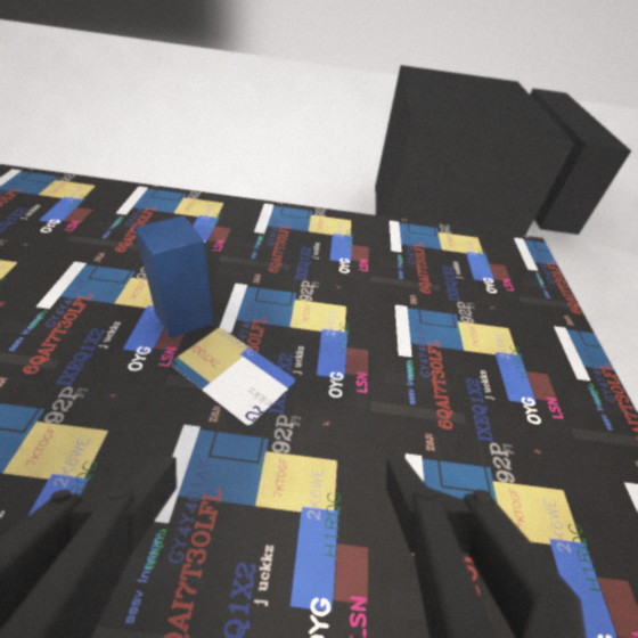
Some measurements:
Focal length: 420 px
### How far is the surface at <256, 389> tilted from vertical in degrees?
Around 90 degrees.

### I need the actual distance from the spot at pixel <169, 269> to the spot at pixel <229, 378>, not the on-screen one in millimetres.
Around 94 mm.

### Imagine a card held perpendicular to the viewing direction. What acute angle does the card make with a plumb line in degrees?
Around 44 degrees.

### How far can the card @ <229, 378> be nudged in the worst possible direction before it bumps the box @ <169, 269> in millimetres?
Around 8 mm.

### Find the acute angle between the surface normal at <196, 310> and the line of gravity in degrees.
Around 90 degrees.

